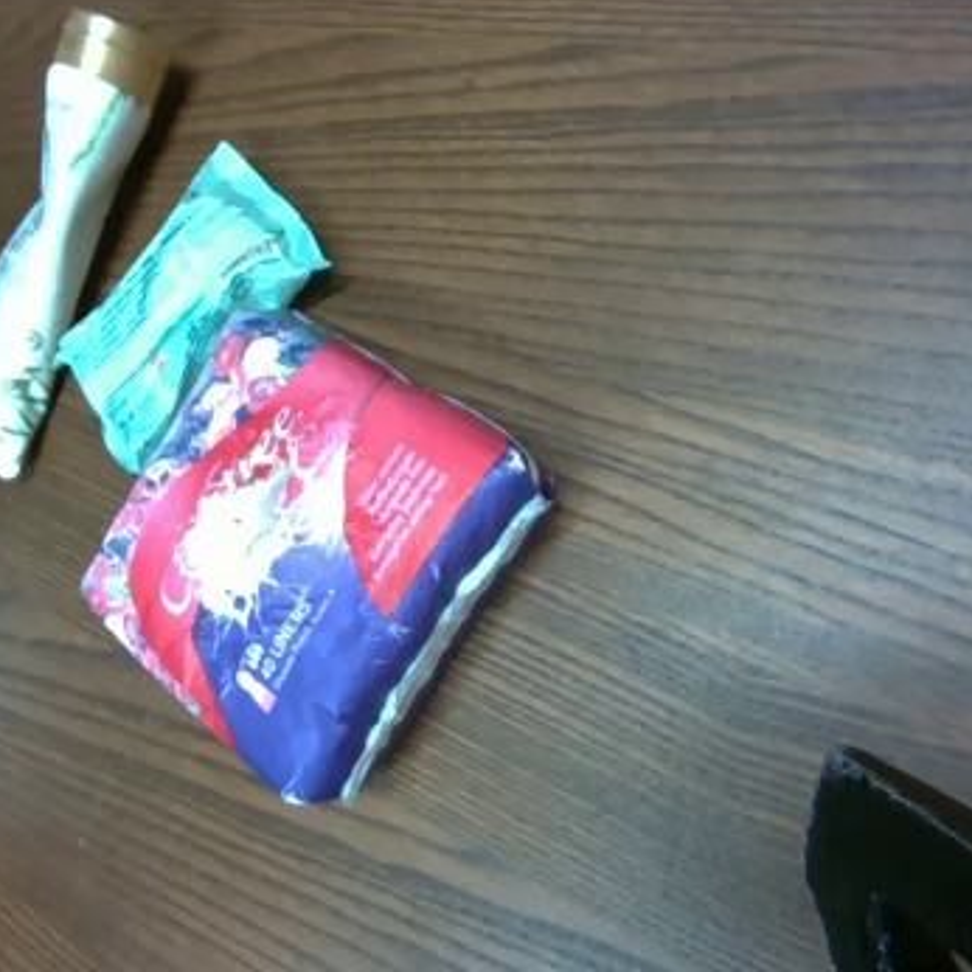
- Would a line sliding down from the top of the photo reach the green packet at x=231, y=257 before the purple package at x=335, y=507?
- Yes.
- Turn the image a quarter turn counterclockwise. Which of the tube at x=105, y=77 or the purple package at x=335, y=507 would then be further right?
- The purple package.
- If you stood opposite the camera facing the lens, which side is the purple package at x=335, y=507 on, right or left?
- Right.
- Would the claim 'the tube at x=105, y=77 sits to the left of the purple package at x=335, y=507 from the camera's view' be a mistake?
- No.
